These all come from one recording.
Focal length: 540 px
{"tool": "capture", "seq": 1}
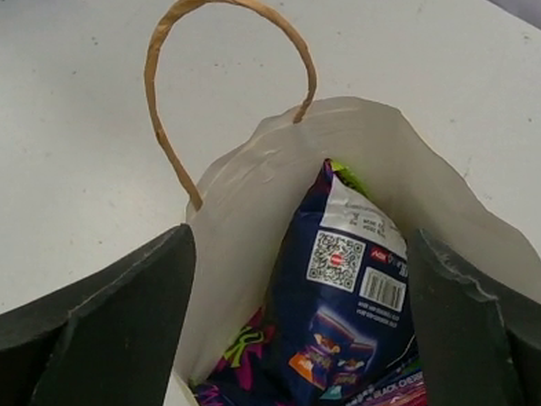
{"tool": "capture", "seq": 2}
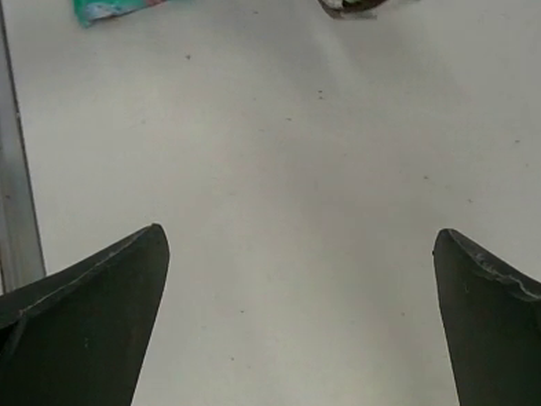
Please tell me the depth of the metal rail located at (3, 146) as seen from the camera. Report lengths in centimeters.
The depth is 64.8 centimeters.
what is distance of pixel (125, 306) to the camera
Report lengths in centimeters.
Around 12.6 centimeters.
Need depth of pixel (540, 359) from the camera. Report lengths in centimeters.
Pixel (540, 359) sits about 7.8 centimeters away.
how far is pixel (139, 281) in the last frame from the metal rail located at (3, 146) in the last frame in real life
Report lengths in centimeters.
About 58.8 centimeters apart.
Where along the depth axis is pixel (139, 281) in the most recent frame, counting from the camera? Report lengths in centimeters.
Around 13.5 centimeters.
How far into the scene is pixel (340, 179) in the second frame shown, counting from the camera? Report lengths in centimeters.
59.3 centimeters or so.
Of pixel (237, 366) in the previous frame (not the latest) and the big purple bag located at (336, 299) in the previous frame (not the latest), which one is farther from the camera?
Pixel (237, 366) in the previous frame (not the latest) is further away.
